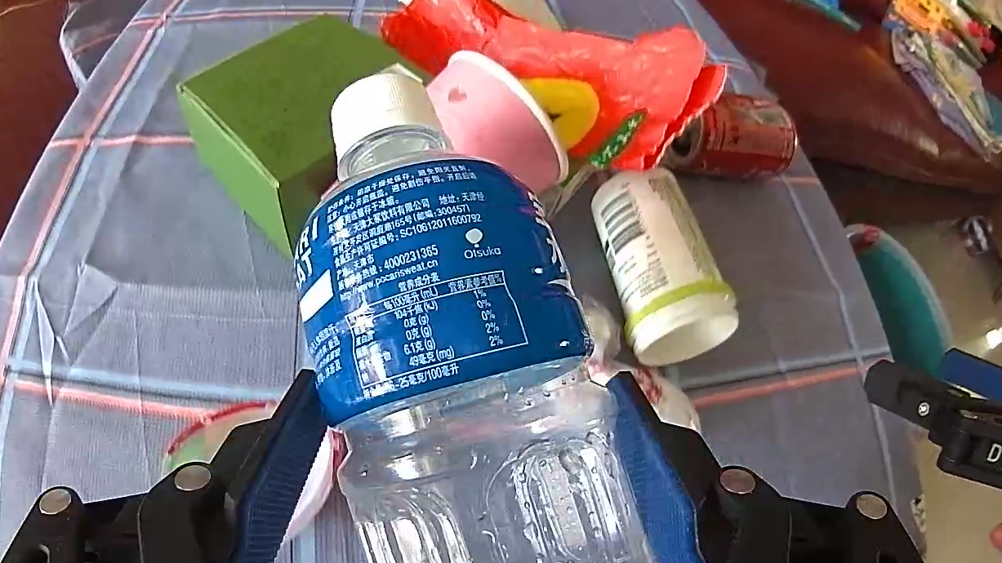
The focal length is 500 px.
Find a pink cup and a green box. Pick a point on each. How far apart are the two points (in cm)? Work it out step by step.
Pink cup: at (487, 113), depth ≈ 18.6 cm
Green box: at (256, 113), depth ≈ 20.2 cm
Gap in the image plane ≈ 10.0 cm
Depth gap = 20.2 − 18.6 = 1.6 cm
Distance = √(gap in the image plane² + depth gap²) = √(10.0² + 1.6²) = 10.1 cm
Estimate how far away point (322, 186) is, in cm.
20.5
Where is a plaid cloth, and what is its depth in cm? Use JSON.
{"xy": [134, 308], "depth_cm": 20.6}
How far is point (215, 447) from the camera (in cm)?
16.2
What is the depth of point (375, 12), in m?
0.369
